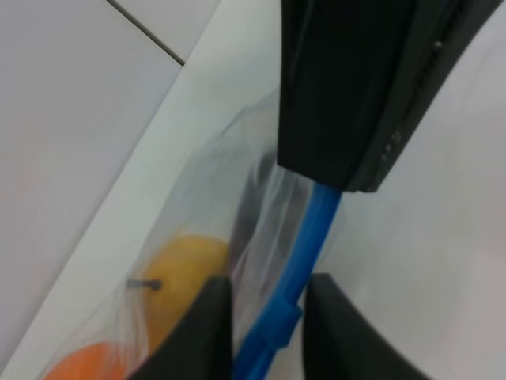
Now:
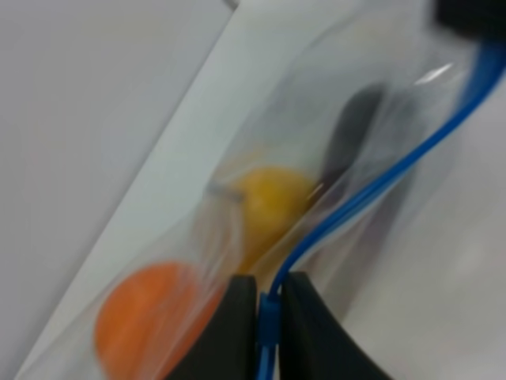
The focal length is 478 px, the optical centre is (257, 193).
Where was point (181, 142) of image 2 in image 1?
[128, 207]
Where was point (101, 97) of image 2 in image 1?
[49, 171]
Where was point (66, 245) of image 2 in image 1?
[17, 312]
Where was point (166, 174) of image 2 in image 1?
[114, 239]
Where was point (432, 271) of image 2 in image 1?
hidden
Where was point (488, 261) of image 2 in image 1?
[379, 325]
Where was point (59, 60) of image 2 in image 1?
[7, 141]
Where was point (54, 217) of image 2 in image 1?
[6, 286]
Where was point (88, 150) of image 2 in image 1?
[38, 220]
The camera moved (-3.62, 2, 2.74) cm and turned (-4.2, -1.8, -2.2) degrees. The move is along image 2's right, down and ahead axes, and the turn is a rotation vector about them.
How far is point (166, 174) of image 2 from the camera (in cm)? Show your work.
In image 1: (114, 239)
Lens distortion: small
Corrected for the turn = (114, 239) rotated by (4.2, 1.8, 2.2) degrees = (130, 198)
Parallax in x = 130 - 166 = -36 px
Pixels from centre = 130 - 257 = -127 px
Depth = (focal length * move right - pixels from centre * move ahead) / parallax = (478 * (-3.62) - (-127) * 2.74) / (-36) = (-1730.36 - (-347.98)) / (-36) = -1382.38 / (-36) = 38.4 cm
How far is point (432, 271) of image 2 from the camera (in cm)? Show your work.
In image 1: hidden, so can't triangulate
Depth by eye: about 22.9 cm
